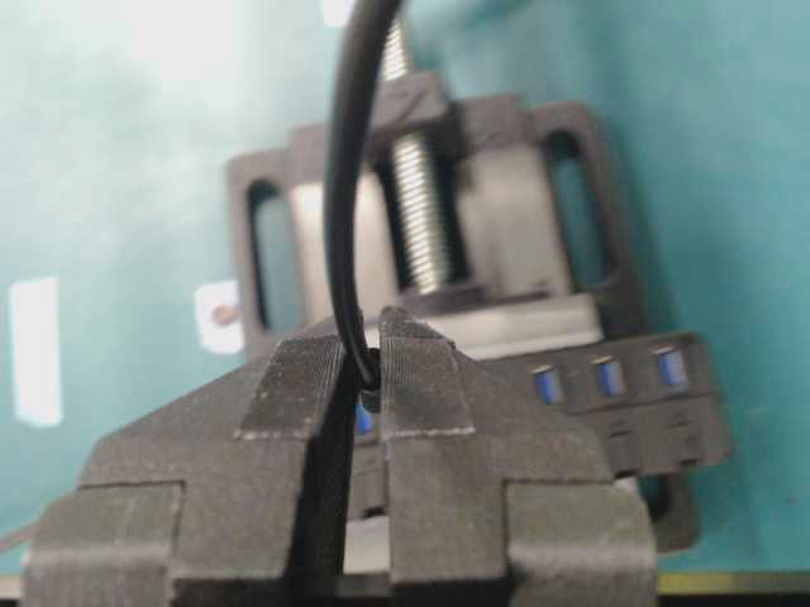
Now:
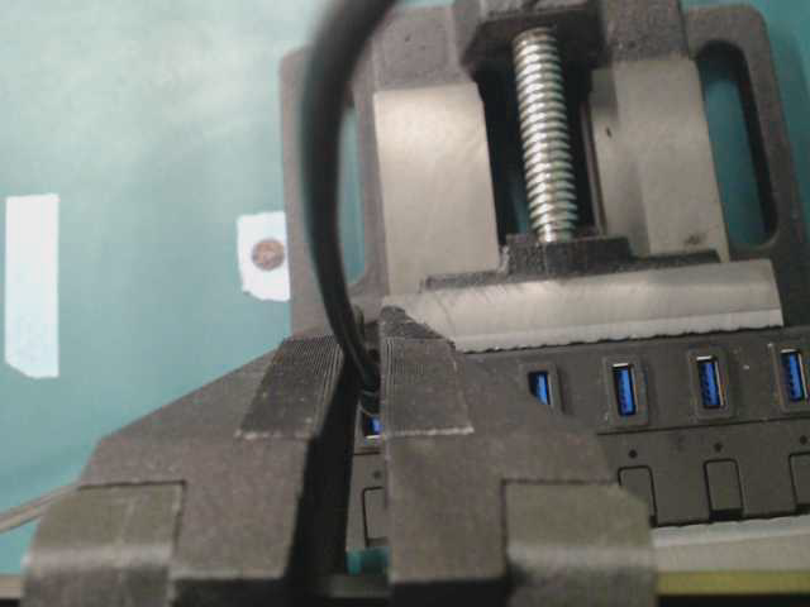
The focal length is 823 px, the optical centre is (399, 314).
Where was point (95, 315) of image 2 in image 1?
[87, 372]
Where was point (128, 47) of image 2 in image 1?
[104, 160]
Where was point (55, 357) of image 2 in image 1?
[58, 408]
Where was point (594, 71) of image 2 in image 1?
[459, 162]
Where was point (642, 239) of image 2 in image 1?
[501, 285]
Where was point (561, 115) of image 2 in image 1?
[437, 196]
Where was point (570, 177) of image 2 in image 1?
[446, 242]
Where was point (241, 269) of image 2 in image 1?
[201, 330]
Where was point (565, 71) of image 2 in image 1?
[438, 163]
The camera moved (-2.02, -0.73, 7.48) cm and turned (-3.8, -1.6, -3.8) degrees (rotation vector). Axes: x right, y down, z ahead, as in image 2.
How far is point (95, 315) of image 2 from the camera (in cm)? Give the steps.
Match in image 1: (87, 372)
Lens distortion: small
Corrected for the turn = (87, 372) rotated by (3.8, 1.6, 3.8) degrees = (112, 297)
Parallax in y = 297 - 315 = -18 px
Pixels from centre = 297 - 314 = -17 px
Depth = (focal length * move down - pixels from centre * move ahead) / parallax = (823 * (-0.73) - (-17) * 7.48) / (-18) = (-600.79 - (-127.16)) / (-18) = -473.63 / (-18) = 26.3 cm
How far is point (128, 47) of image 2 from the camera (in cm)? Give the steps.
Match in image 1: (104, 160)
Lens distortion: small
Corrected for the turn = (104, 160) rotated by (3.8, 1.6, 3.8) degrees = (138, 86)
Parallax in y = 86 - 47 = 39 px
Pixels from centre = 86 - 314 = -228 px
Depth = (focal length * move down - pixels from centre * move ahead) / parallax = (823 * (-0.73) - (-228) * 7.48) / 39 = (-600.79 - (-1705.44)) / 39 = 1104.65 / 39 = 28.3 cm
